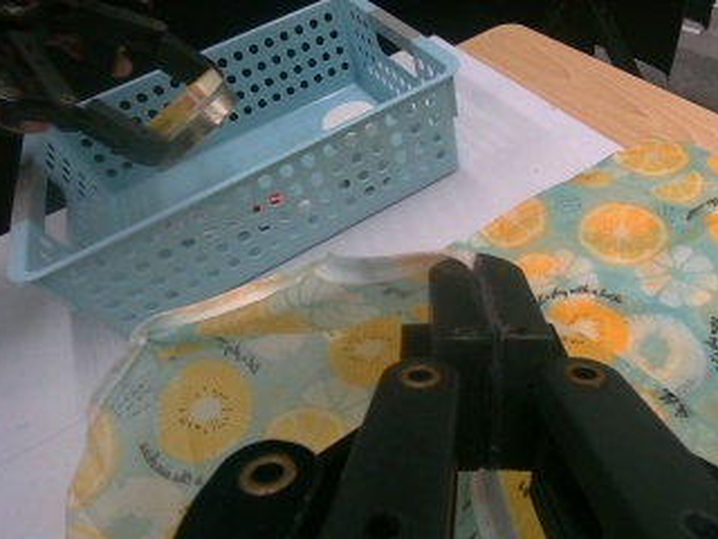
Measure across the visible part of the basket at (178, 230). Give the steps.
True span ≈ 28.9 cm
Edges: (12, 277), (444, 52)
Span in pixels = √((444 - 12)² + (277 - 52)²) = 487 px
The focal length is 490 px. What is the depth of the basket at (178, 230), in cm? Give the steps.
Distance = focal length · true span / span in pixels = 490 · 28.9 / 487 = 29.1 cm
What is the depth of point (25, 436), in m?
0.298
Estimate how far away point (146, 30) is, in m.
0.296
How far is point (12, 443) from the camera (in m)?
0.297
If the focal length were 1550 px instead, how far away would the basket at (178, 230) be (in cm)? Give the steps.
Distance = focal length · true span / span in pixels = 1550 · 28.9 / 487 = 92.0 cm
